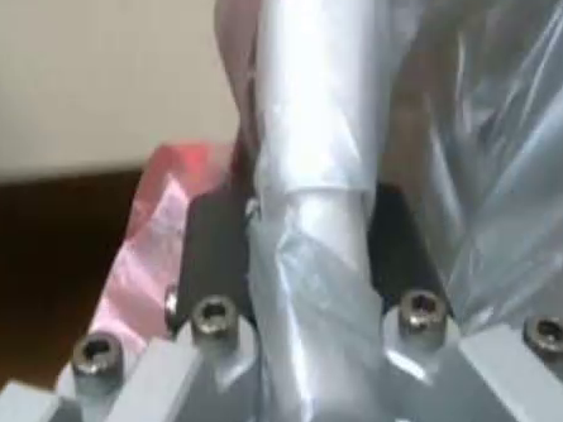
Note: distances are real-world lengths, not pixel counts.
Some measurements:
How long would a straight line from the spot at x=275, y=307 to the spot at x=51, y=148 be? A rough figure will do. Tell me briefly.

Close to 33 centimetres.

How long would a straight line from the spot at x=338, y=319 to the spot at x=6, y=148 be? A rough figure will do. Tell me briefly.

Close to 35 centimetres.

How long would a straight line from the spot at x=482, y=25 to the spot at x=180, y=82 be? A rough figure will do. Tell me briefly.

Close to 27 centimetres.

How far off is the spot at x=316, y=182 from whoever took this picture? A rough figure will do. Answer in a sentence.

I'd estimate 10 centimetres.

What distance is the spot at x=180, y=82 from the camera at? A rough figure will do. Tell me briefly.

Somewhere near 39 centimetres.

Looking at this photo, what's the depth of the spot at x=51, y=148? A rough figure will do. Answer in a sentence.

I'd estimate 39 centimetres.

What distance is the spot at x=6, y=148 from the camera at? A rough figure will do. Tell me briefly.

About 39 centimetres from the camera.

